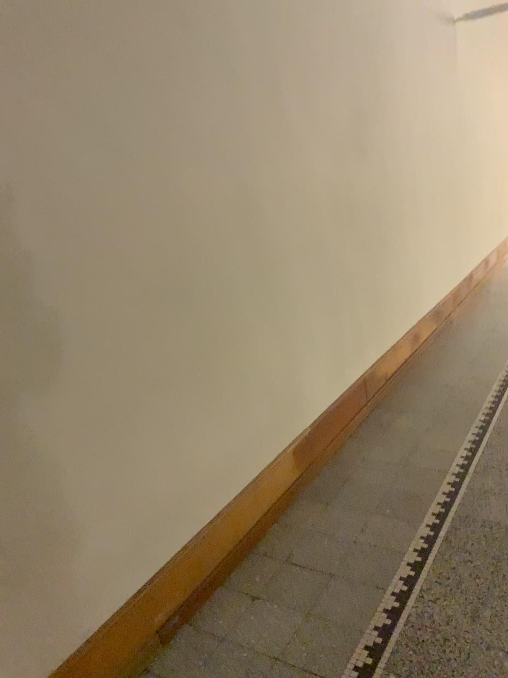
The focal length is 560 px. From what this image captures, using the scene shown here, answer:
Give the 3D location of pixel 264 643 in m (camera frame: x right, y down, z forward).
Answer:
(0.04, 0.98, 1.76)

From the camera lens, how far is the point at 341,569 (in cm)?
204

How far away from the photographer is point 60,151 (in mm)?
1501

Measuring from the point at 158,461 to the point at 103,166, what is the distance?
37.1 inches

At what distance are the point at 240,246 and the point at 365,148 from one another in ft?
4.73

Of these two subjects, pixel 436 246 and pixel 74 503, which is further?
pixel 436 246

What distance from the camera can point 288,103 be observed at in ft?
8.25

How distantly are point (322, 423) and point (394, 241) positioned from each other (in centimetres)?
148

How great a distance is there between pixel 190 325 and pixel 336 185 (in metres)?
1.39

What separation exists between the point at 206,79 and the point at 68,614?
5.86 feet

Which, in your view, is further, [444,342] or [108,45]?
[444,342]

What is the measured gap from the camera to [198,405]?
2.03 meters

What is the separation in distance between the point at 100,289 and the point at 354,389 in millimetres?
1893

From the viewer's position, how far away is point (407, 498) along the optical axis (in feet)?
7.87

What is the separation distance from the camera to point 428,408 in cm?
322

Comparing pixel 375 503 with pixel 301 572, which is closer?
pixel 301 572

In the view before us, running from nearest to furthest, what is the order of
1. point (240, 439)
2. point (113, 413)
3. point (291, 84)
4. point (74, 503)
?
point (74, 503), point (113, 413), point (240, 439), point (291, 84)

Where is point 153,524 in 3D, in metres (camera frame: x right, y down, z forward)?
(-0.33, 0.63, 1.84)

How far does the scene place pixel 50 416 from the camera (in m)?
1.49

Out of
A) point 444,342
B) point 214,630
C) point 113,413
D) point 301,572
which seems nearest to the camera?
point 113,413

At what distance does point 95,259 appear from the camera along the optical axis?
1608 millimetres

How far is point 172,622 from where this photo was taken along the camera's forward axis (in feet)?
6.10

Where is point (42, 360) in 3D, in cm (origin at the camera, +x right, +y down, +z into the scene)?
(-55, 7, 146)
